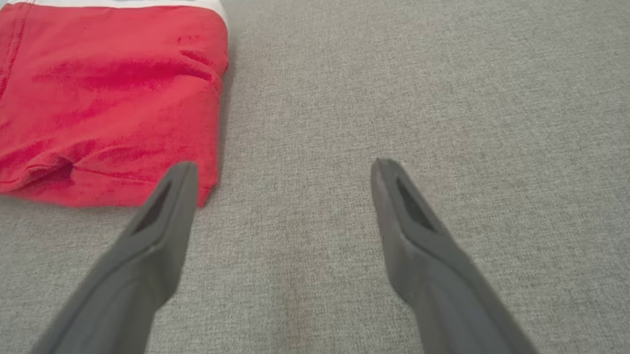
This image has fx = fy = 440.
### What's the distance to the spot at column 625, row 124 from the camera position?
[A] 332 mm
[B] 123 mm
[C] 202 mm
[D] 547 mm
C

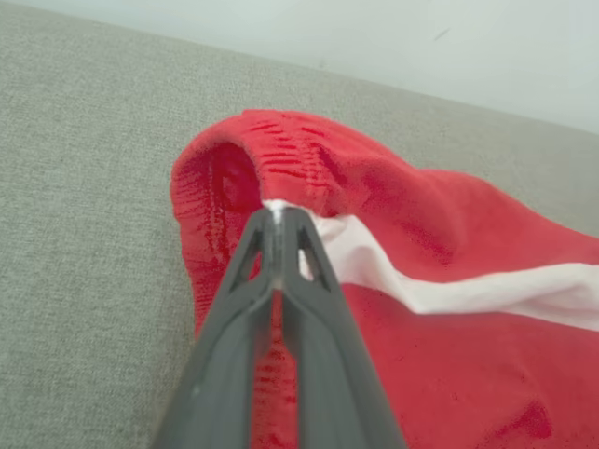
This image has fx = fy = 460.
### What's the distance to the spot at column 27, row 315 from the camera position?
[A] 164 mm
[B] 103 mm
A

